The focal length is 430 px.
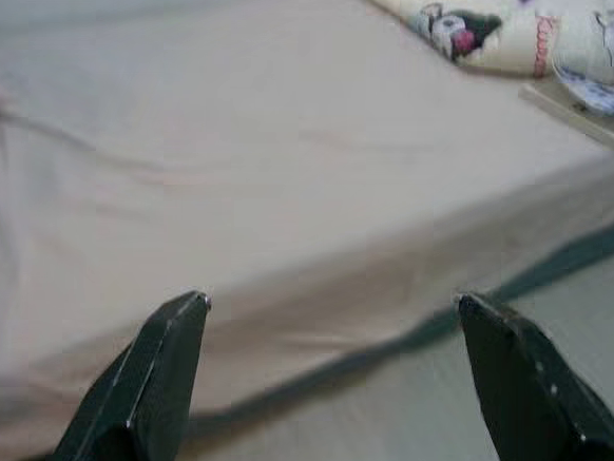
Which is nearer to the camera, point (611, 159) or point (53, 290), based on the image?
point (53, 290)

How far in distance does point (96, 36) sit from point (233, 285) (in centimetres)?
74.8

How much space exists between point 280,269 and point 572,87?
59.5 centimetres

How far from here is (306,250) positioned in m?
0.55

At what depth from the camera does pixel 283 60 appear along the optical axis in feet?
2.84

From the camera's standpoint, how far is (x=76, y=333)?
46.8 cm

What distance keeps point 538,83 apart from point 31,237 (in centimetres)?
86.2

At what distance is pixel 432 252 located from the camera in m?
0.61

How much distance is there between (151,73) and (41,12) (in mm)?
343

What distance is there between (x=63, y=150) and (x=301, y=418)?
2.105 feet

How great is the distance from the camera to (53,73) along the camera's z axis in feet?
2.75

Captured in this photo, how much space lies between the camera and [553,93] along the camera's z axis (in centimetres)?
76.3

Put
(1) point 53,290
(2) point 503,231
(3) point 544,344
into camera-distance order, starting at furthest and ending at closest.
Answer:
(2) point 503,231
(1) point 53,290
(3) point 544,344

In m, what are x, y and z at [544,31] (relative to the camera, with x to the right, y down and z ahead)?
(0.428, -0.359, 0.777)

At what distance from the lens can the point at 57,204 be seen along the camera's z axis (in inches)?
23.42

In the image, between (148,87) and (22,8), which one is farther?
(22,8)

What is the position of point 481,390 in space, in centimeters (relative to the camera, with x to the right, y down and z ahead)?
(4.0, 3.7, 9.9)

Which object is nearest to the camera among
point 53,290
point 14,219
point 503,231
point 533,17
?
point 53,290

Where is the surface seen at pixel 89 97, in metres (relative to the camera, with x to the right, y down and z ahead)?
(-0.405, -0.247, 0.790)

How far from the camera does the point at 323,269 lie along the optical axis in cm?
54.6

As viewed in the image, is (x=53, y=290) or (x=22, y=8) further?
(x=22, y=8)

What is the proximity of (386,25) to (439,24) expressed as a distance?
135 mm

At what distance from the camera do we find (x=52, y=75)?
2.734 ft
